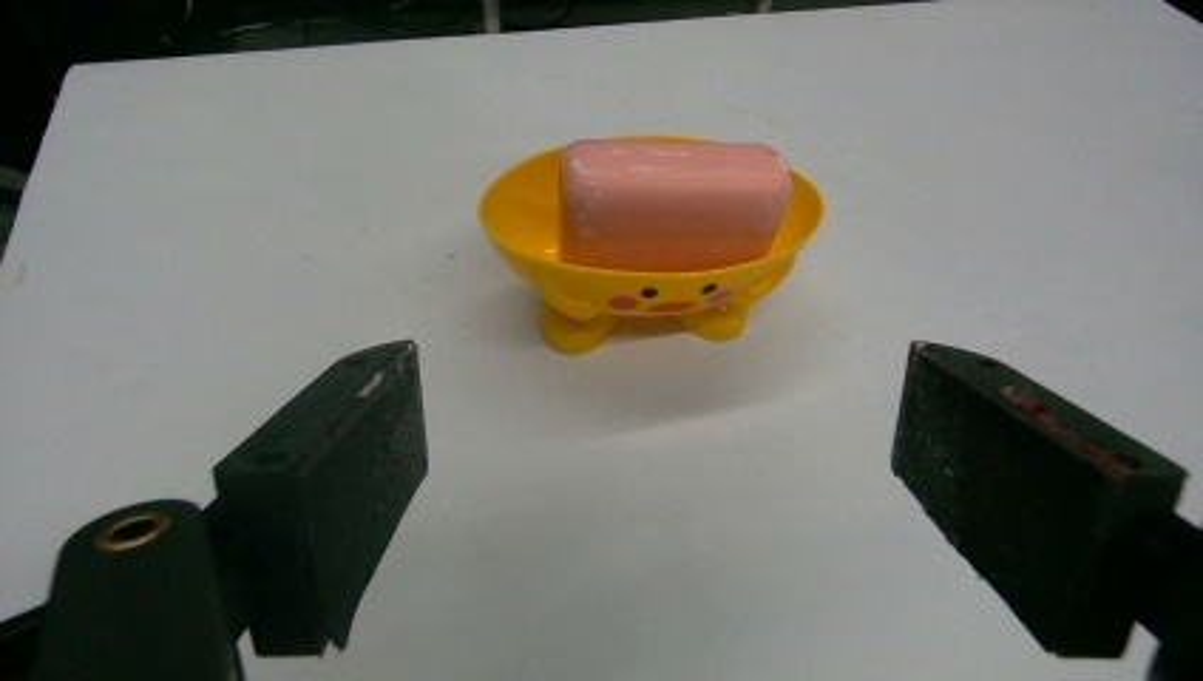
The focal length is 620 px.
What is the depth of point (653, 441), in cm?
22.8
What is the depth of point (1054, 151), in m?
0.37
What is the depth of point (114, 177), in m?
0.29
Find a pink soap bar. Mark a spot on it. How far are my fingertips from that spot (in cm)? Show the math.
Where the fingertips would meet: pixel (654, 381), depth ≈ 11.4 cm
Pink soap bar: pixel (673, 205), depth ≈ 20.1 cm
Forward = object depth - fingertip depth = 20.1 - 11.4 = 8.7 cm
Right of the fingertips ≈ 1.4 cm
Down from the fingertips ≈ -5.2 cm
Distance = sqrt(forward^2 + right^2 + down^2) = sqrt(8.7^2 + 1.4^2 + (-5.2)^2) = 10.2 cm
